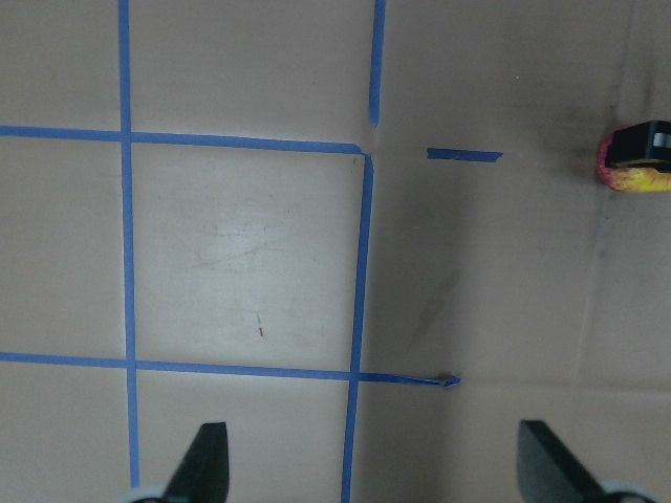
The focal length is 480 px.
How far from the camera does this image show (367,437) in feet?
1.764

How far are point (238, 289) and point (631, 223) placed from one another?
406mm

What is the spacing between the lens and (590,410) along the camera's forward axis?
52.8cm

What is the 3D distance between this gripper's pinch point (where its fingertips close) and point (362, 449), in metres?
0.413

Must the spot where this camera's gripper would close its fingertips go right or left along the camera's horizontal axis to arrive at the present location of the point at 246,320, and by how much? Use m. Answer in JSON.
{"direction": "left", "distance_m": 0.110}

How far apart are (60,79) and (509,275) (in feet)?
1.592

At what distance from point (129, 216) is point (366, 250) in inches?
9.59

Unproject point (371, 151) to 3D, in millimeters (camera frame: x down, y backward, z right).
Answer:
(-98, -478, 31)

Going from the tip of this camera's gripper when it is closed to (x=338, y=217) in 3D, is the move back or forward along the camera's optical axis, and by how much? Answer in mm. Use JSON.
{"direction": "forward", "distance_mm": 330}

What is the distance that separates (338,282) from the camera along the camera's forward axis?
0.504 meters

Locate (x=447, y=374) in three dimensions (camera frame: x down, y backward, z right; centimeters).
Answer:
(13.3, -52.2, 11.5)

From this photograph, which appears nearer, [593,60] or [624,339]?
[593,60]

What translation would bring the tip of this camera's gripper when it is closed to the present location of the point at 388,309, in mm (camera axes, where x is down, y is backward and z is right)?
(3, -349, 39)

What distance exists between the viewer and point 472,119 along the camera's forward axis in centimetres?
47.1

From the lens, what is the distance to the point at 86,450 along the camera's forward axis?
545 mm

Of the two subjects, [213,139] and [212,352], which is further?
[212,352]

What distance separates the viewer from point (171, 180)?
486 mm

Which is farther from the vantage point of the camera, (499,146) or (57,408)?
(57,408)

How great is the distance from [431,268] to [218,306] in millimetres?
226

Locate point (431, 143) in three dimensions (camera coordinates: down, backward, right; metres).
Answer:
(-0.106, -0.476, 0.090)

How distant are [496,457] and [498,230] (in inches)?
10.11

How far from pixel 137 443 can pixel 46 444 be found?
104mm

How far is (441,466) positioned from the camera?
54.4cm

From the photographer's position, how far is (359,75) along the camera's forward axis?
0.464m

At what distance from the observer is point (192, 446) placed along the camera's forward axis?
12.9 centimetres
